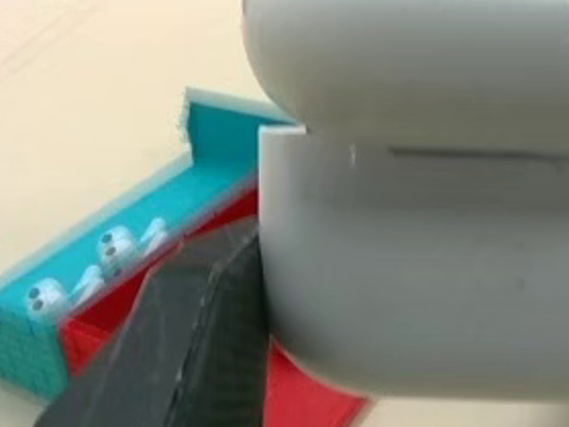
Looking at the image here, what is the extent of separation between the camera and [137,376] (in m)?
0.067

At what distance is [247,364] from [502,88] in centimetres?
3.8

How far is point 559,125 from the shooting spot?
0.073m

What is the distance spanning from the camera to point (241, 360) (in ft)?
0.272

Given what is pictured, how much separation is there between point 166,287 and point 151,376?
0.050 ft

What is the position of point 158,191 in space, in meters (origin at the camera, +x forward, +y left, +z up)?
(0.434, 0.065, 0.012)

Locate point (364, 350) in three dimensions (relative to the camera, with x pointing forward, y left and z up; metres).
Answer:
(0.086, -0.009, -0.015)

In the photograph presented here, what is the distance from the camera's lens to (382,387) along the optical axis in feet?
0.288

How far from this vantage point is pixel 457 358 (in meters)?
0.083

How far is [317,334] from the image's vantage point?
88 millimetres

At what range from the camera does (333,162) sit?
85 millimetres

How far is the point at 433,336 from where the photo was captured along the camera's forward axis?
0.273 ft

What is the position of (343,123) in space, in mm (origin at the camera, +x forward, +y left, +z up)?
(78, -6, 9)

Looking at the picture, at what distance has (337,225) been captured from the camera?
8.6 cm

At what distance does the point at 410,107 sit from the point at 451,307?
2.2 centimetres
